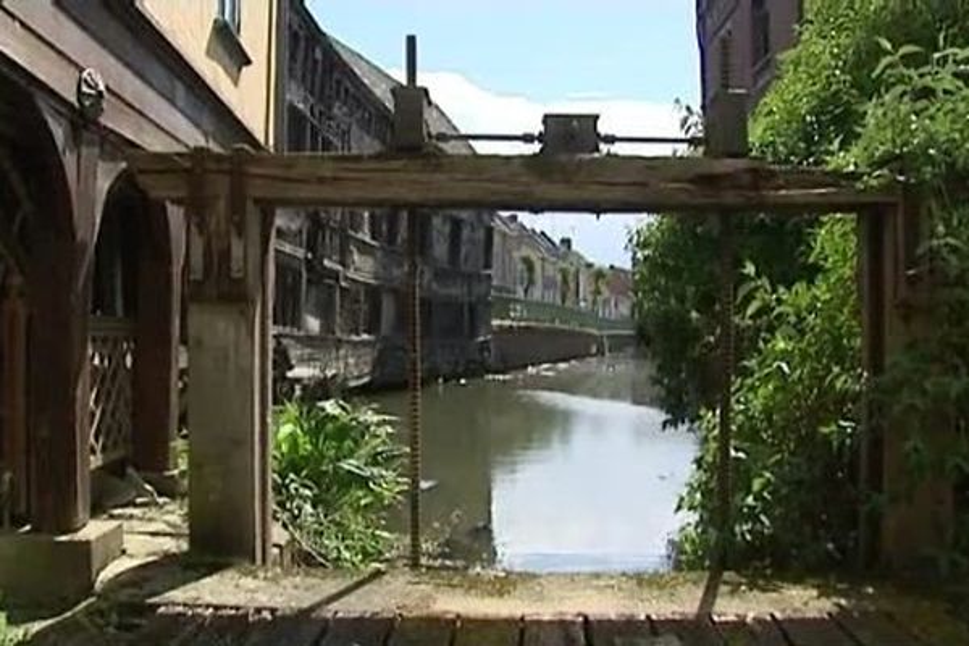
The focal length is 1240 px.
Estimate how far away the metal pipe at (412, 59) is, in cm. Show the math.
Edges: (411, 33), (411, 86)
True span ≈ 26.9 cm
Span in the image = 86 - 33 = 53 px
Distance = focal length · true span / span in the image = 1240 · 26.9 / 53 = 629.4 cm
